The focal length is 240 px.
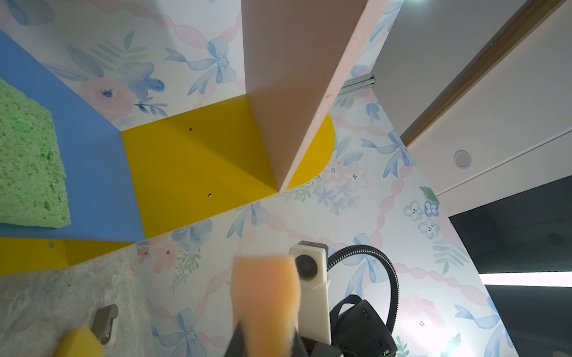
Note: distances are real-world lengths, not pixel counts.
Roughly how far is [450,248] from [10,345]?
0.992 m

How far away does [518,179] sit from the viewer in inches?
67.42

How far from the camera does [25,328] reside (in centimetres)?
28.5

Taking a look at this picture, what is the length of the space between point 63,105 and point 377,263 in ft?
2.621

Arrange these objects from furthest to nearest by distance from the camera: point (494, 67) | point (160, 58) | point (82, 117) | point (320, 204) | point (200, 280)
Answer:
point (494, 67)
point (320, 204)
point (200, 280)
point (160, 58)
point (82, 117)

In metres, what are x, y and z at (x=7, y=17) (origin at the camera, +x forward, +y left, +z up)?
(0.390, 0.477, 0.259)

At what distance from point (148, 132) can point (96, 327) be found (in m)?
0.347

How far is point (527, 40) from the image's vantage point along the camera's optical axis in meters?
1.480

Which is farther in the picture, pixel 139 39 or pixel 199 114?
pixel 139 39

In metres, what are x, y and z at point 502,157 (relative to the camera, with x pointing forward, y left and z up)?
(1.745, -1.401, 0.123)

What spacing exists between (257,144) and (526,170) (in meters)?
1.936

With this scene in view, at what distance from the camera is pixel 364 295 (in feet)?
2.395

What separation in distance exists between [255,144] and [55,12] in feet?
1.365

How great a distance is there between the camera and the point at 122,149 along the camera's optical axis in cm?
42.3

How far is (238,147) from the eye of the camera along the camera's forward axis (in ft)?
1.523

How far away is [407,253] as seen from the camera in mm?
776

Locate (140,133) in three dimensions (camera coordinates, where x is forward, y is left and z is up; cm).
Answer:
(44.6, 27.9, 8.0)

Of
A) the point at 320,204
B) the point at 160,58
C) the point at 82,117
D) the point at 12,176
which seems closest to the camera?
the point at 12,176

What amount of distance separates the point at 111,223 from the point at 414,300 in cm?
79.4

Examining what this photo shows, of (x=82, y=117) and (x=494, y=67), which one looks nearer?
(x=82, y=117)

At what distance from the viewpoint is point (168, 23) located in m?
0.523

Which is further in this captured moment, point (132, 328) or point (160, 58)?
point (160, 58)

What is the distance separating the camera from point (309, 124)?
20.6 centimetres
